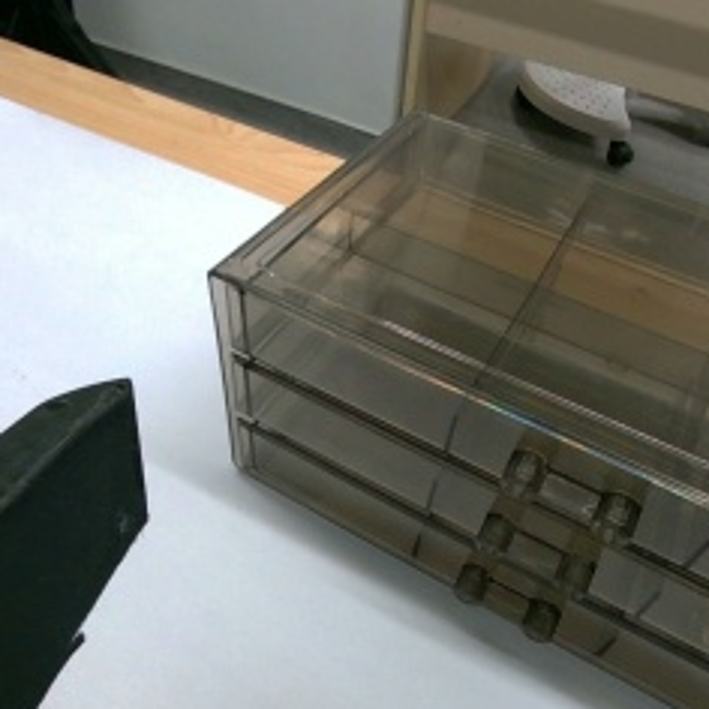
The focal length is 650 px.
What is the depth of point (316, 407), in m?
0.208
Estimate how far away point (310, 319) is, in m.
0.181
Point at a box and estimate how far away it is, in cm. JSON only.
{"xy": [446, 386], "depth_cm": 17.3}
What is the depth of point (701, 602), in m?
0.178
